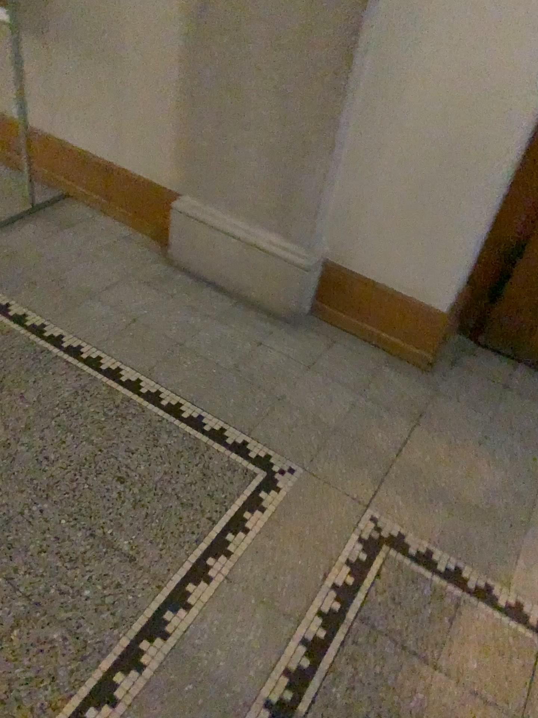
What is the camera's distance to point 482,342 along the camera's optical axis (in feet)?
7.51

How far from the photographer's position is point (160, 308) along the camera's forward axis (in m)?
2.18

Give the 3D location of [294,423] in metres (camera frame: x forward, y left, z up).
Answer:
(1.84, -0.08, -0.22)

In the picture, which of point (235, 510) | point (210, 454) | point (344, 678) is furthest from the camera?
point (210, 454)

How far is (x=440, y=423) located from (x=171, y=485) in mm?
911

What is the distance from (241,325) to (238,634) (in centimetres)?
113

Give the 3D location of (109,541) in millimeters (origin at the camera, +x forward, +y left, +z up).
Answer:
(1436, 385, -460)

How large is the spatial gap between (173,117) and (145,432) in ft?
3.91

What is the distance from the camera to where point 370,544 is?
5.08ft

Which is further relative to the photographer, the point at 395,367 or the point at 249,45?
the point at 395,367

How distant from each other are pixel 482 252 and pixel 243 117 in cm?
95

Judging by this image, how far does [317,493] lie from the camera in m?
1.65

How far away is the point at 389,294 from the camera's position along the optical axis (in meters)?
2.11

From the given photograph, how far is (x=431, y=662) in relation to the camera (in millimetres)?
1337

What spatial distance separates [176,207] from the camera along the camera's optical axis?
228 cm

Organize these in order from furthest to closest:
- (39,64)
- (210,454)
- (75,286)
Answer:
(39,64) → (75,286) → (210,454)

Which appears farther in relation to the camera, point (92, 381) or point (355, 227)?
point (355, 227)

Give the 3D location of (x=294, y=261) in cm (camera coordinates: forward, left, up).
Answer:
(210, -9, 32)

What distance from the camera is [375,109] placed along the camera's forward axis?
72.2 inches

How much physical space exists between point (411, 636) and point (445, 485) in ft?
1.63

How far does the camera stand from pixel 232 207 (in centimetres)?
214

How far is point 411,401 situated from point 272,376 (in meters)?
0.48

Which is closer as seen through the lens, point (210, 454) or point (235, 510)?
point (235, 510)
